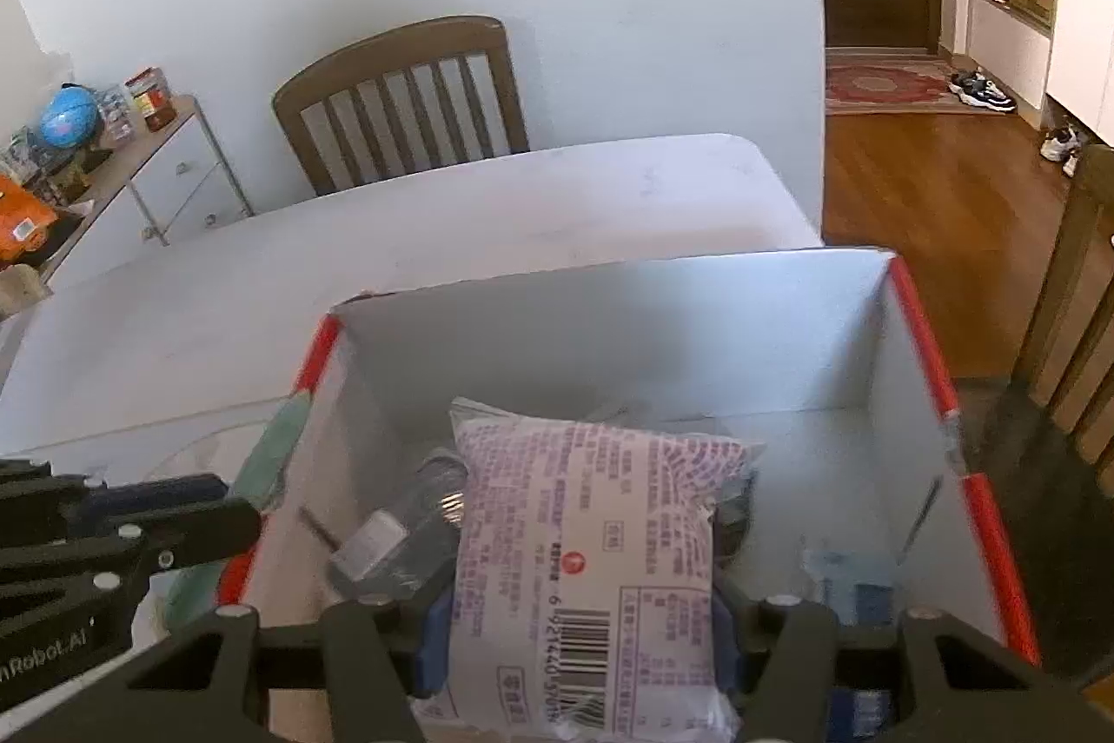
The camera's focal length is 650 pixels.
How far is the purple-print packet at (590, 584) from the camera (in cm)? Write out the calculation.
Actual size ≈ 4.7 cm
Edge pixels: (459, 571), (710, 596)
Apparent size = √((710 - 459)² + (596 - 571)²) = 252 px
Distance = focal length × actual size / apparent size = 650 × 4.7 / 252 = 12.1 cm
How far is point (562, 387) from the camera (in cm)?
34.5
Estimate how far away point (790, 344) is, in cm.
31.2
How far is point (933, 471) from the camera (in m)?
0.228
